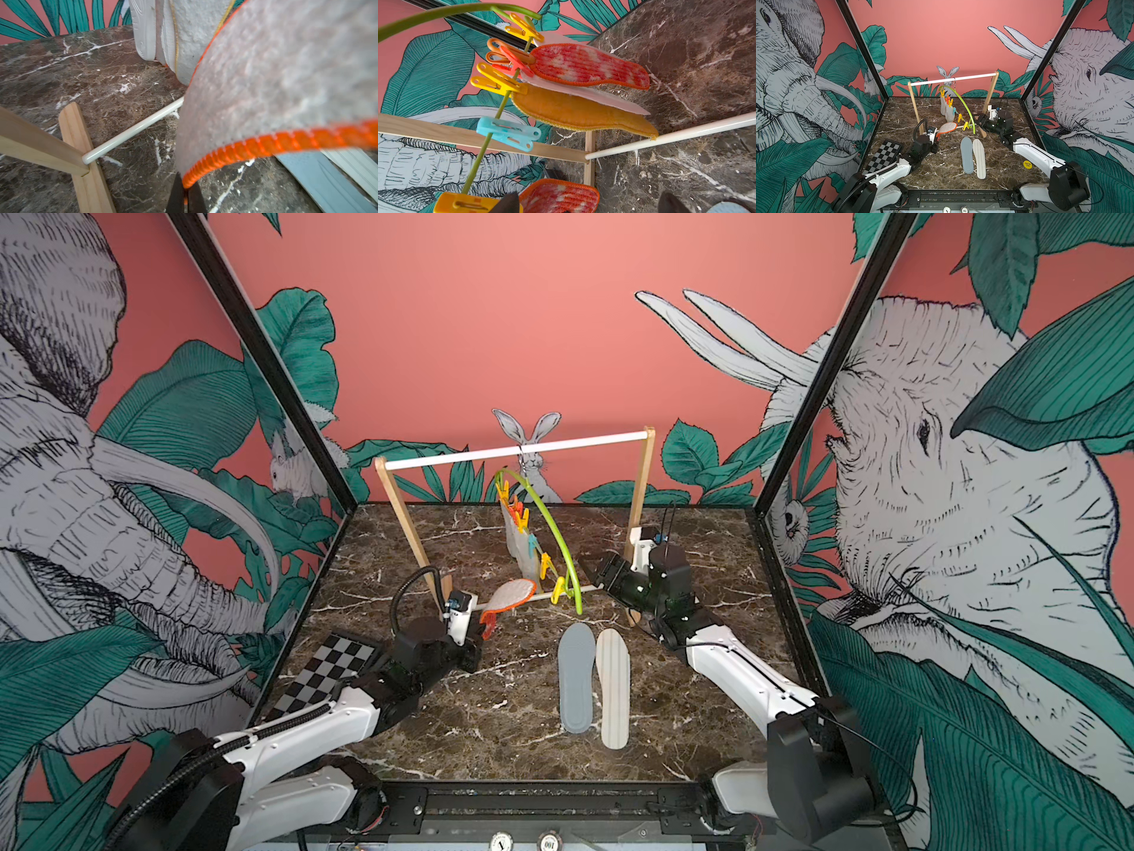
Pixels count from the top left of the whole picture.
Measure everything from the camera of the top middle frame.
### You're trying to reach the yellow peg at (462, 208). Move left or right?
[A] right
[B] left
[B] left

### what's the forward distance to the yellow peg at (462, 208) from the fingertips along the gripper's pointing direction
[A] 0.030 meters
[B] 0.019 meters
[B] 0.019 meters

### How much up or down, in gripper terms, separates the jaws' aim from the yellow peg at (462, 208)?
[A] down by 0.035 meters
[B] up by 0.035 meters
[A] down by 0.035 meters

